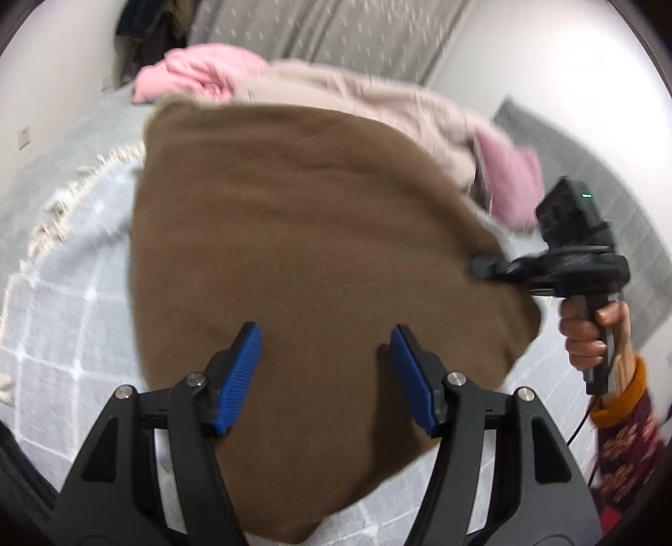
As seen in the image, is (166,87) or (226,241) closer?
(226,241)

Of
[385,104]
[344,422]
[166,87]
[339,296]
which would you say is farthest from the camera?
[385,104]

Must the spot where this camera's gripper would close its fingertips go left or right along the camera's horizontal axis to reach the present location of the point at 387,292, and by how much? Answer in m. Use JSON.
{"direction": "right", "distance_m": 0.036}

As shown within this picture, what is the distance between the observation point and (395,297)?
0.500 feet

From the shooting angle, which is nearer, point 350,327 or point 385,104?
point 350,327

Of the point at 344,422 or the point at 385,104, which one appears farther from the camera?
the point at 385,104

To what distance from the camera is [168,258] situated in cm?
13.5

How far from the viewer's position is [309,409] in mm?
105

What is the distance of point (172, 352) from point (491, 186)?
3.011 ft

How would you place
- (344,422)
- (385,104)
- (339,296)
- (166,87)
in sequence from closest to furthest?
(344,422), (339,296), (166,87), (385,104)

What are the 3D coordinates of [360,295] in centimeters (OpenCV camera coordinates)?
(1.9, 1.4, 14.7)

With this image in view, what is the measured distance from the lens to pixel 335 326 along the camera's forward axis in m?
0.133

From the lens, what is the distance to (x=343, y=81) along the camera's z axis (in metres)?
0.663

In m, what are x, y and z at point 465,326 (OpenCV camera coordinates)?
(0.092, 0.038, 0.154)

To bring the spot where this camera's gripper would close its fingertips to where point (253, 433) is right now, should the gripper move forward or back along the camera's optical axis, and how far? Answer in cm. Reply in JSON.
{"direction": "back", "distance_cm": 3.6}

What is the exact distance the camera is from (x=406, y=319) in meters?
0.145

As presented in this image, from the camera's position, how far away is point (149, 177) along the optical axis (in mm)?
163

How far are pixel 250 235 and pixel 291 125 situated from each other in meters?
0.104

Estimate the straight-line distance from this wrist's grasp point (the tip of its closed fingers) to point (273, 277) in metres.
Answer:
0.044

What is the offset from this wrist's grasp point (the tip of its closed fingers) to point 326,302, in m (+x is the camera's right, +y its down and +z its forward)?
(0.000, -0.017, 0.009)

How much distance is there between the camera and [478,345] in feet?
0.482

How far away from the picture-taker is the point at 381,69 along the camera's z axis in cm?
162.7

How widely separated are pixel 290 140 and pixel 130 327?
0.610ft

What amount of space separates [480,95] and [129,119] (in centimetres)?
221.6

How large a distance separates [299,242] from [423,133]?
2.255 ft

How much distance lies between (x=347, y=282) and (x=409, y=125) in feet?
2.288

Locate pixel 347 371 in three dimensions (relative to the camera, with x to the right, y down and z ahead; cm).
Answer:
(0.9, 4.9, 11.9)
